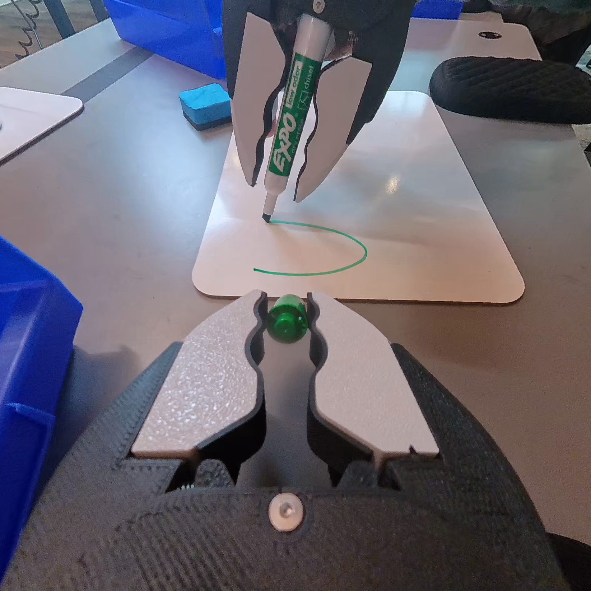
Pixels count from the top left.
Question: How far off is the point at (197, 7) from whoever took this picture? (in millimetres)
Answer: 354

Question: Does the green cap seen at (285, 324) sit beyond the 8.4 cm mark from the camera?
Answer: Yes

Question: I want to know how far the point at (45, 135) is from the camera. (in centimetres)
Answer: 32.4

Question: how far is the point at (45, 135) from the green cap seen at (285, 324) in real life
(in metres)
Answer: 0.389

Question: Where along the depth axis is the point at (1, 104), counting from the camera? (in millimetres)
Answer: 361

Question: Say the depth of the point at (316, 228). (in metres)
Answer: 0.237

